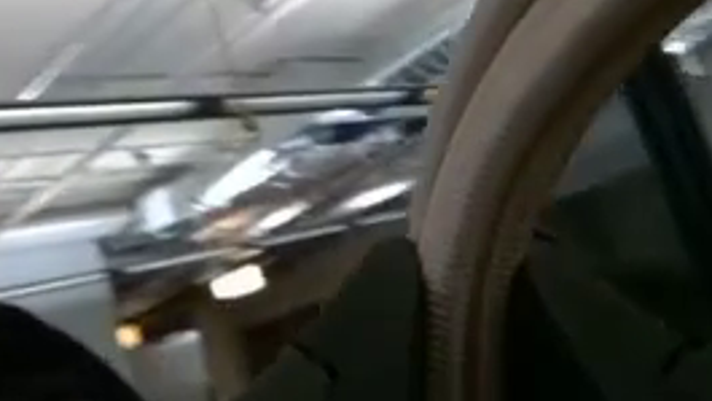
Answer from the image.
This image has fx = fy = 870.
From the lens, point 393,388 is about 0.07 m away.
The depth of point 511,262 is 0.10 m.
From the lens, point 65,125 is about 4.50 m away.
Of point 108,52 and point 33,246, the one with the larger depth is point 33,246.
